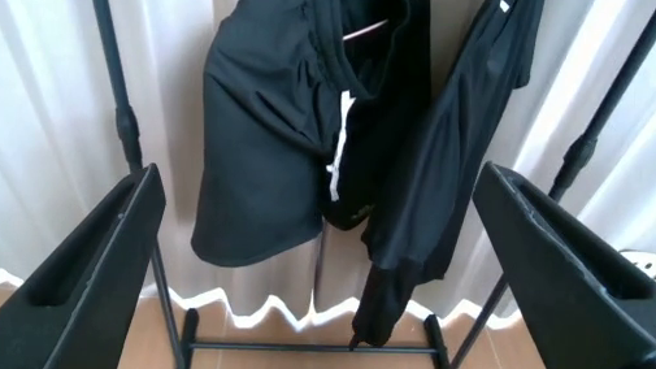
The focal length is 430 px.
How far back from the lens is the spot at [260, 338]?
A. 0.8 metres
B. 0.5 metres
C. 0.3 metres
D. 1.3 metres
D.
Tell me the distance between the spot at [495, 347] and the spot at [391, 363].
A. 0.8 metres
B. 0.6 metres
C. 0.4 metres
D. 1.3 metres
C.
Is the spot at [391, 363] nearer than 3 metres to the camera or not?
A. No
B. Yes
B.
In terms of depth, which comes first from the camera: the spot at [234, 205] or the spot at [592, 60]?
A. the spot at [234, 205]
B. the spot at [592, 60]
A.
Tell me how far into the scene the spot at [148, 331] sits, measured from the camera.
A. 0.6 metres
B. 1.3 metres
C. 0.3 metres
B.
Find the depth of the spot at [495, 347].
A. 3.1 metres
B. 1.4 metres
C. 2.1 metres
B.
